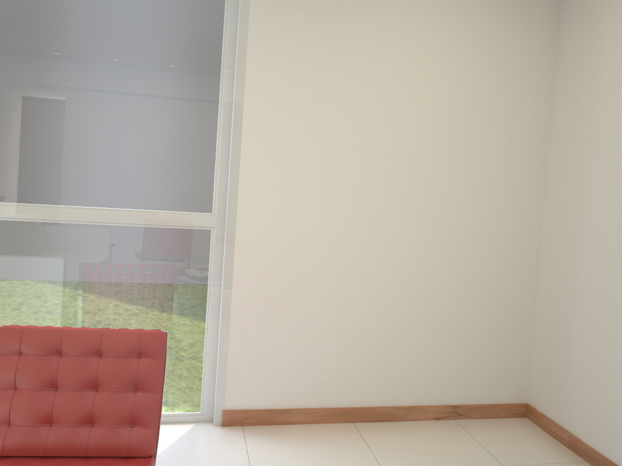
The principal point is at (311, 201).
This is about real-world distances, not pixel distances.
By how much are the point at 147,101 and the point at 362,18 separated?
139cm

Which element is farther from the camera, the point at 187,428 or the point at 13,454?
the point at 187,428

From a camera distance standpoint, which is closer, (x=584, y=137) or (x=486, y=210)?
(x=584, y=137)

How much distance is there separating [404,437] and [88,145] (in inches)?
100

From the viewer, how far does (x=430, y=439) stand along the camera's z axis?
128 inches

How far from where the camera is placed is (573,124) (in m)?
3.39

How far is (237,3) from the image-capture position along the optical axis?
3.20m

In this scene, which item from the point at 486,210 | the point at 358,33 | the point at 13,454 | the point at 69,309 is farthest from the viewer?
the point at 486,210

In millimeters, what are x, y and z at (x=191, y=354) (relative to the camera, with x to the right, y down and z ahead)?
(-726, 929, 3254)

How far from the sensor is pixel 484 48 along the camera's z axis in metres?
3.48

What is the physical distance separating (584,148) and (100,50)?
9.61ft

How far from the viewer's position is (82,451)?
2173 millimetres

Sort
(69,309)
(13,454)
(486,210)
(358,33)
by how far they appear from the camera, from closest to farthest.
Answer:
(13,454) < (69,309) < (358,33) < (486,210)

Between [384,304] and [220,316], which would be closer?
[220,316]

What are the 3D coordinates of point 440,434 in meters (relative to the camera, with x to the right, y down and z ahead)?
(0.80, 1.45, 3.33)

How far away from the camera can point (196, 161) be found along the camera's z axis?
320 centimetres

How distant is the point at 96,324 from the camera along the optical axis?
123 inches

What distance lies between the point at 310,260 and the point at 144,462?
4.90 feet

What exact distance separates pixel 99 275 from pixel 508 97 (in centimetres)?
279

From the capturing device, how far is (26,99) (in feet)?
9.83

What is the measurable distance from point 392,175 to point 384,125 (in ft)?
1.03

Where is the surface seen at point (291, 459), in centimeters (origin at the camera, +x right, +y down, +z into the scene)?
(-10, 140, 291)

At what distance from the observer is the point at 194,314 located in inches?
128
